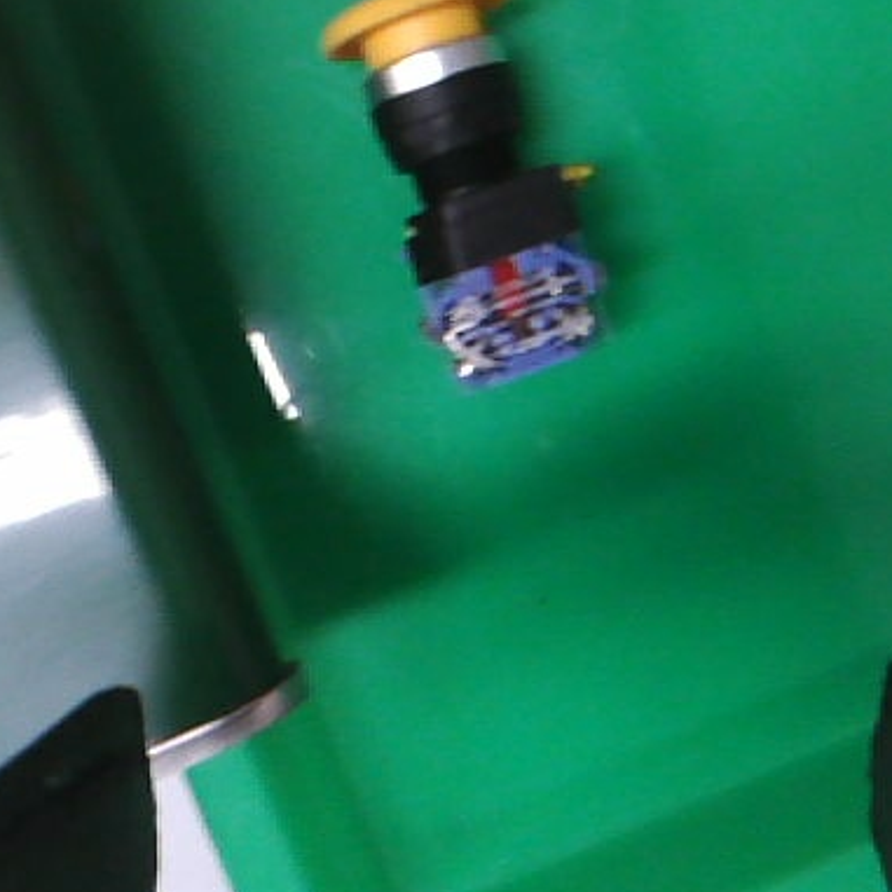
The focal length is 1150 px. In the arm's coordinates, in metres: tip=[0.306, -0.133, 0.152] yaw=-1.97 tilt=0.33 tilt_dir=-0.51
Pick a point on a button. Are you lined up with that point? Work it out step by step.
Button: at (469, 183)
Where the gripper would land: (506, 576)
Gap right in the image ≈ -0.005 m
Gap up in the image ≈ 0.081 m
Image right, in the arm's axes = (cos(yaw), sin(yaw)) = (cos(-1.97), sin(-1.97)) = (-0.389, -0.921)
Image up, in the arm's axes = (-sin(yaw), cos(yaw)) = (0.921, -0.389)
Move = gap right * image right + gap up * image up = -0.005 * (-0.389, -0.921) + 0.081 * (0.921, -0.389) = (0.077, -0.027) m
New position = tip + move = (0.306, -0.133) + (0.077, -0.027) = (0.383, -0.160) m
Distance to move = sqrt(0.077^2 + (-0.027)^2) = 0.082 m
Lined up (within 0.02 m)? 0.082 >= 0.02, so no
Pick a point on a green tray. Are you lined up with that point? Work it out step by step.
Green tray: at (748, 621)
Where the gripper would land: (506, 576)
Gap right in the image ≈ 0.055 m
Gap up in the image ≈ -0.013 m
Image right, in the arm's axes = (cos(yaw), sin(yaw)) = (cos(-1.97), sin(-1.97)) = (-0.389, -0.921)
Image up, in the arm's axes = (-sin(yaw), cos(yaw)) = (0.921, -0.389)
Move = gap right * image right + gap up * image up = 0.055 * (-0.389, -0.921) + (-0.013) * (0.921, -0.389) = (-0.033, -0.046) m
New position = tip + move = (0.306, -0.133) + (-0.033, -0.046) = (0.273, -0.179) m
Distance to move = sqrt((-0.033)^2 + (-0.046)^2) = 0.057 m
Lined up (within 0.02 m)? 0.057 >= 0.02, so no
